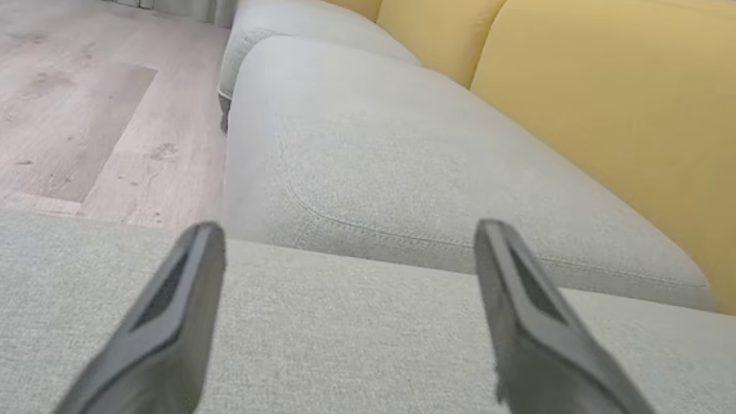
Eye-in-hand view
Could you estimate how far pixel 499,161 is from the camera? Reply in plain English.
It's 0.88 m away.
Could you estimate how far pixel 252,307 is from the camera? Reply in plain English.
It's 0.35 m away.
Could you estimate how far pixel 94,160 is from the camera? Reply in plain English.
It's 1.38 m away.
Could you estimate how far pixel 206,79 is from the camera? Reply in plain English.
It's 2.31 m away.
Could you estimate how far pixel 551,72 is from the camera? Reply in plain English.
It's 1.33 m away.
Could you estimate how far pixel 650,71 is from the camera? Reply in plain English.
It's 1.04 m away.
